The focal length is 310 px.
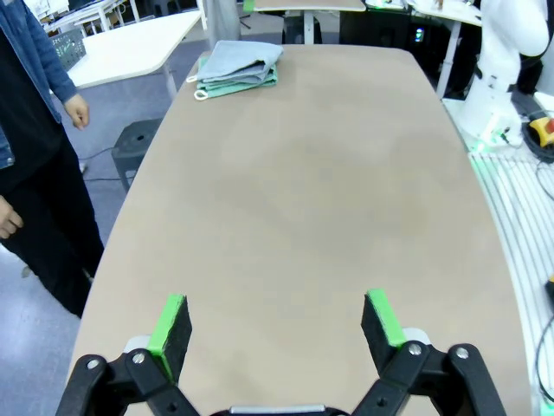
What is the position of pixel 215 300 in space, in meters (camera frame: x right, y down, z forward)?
(-0.074, 0.106, 0.371)

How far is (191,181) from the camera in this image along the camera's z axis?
1.627ft

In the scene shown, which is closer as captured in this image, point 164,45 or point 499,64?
point 499,64

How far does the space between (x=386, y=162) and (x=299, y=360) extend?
0.34 meters

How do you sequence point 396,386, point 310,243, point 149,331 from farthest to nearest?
point 310,243, point 149,331, point 396,386

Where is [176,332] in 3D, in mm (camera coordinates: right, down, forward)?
(-38, 45, 109)

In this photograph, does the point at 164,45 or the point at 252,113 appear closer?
the point at 252,113

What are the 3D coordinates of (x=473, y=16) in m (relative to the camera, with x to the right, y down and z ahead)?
(1.157, -1.156, 1.307)

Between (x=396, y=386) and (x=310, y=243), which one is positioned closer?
(x=396, y=386)

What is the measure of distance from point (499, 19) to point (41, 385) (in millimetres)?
2145

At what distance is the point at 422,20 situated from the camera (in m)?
2.05

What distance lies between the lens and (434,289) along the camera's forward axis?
1.171ft

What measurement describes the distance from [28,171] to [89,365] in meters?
0.75

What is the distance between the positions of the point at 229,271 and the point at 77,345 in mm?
238

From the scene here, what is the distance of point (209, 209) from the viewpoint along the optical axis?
1.504 feet

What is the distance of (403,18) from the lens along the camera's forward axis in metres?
1.51

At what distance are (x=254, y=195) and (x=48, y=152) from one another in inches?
22.96

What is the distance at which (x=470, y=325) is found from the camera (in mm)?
321

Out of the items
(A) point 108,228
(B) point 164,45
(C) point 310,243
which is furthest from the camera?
(A) point 108,228

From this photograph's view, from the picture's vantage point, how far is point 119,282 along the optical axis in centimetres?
39.3

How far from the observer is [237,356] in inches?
12.88

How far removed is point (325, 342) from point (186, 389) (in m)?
0.17

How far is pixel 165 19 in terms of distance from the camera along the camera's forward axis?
1.13 metres
